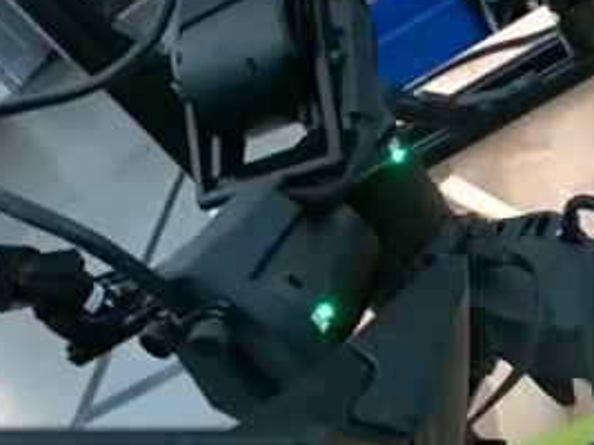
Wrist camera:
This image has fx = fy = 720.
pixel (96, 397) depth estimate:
262.3 cm
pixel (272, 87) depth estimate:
27.5 cm
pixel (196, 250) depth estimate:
25.3 cm
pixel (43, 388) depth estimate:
289.2 cm
